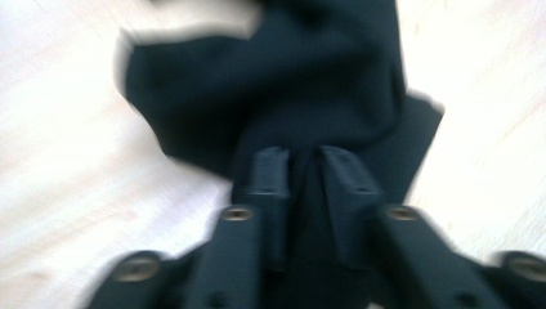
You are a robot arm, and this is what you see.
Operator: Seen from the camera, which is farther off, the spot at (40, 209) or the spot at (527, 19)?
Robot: My answer is the spot at (527, 19).
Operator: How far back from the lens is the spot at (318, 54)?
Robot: Its depth is about 11.7 cm.
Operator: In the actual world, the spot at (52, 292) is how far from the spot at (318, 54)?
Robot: It comes to 14.9 cm.
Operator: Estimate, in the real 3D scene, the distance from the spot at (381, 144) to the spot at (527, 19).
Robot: Around 15.4 cm, point to point.
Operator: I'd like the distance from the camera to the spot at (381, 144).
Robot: 12.2 cm or so.
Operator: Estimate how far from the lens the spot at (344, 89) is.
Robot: About 12.7 cm from the camera.
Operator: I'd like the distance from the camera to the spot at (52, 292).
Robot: Maybe 11.5 cm.
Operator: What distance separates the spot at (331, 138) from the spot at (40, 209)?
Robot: It comes to 13.6 cm.
